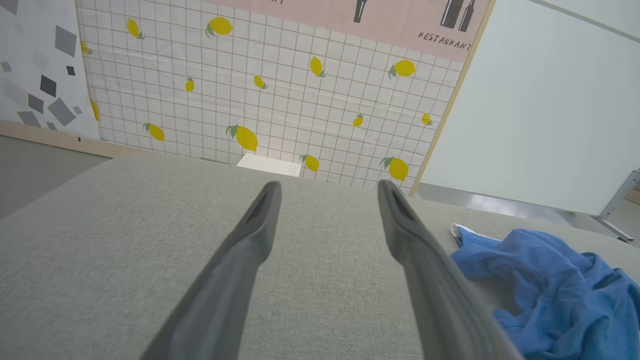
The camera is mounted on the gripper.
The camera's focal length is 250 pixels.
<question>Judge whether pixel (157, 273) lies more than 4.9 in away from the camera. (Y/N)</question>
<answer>Y</answer>
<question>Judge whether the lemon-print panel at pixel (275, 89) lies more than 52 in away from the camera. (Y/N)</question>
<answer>N</answer>
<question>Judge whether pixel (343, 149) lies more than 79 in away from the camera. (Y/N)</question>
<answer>N</answer>
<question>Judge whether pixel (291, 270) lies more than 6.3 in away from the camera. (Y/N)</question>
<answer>Y</answer>
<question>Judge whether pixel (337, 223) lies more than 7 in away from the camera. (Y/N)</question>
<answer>Y</answer>
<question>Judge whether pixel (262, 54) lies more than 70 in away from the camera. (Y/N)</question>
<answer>N</answer>
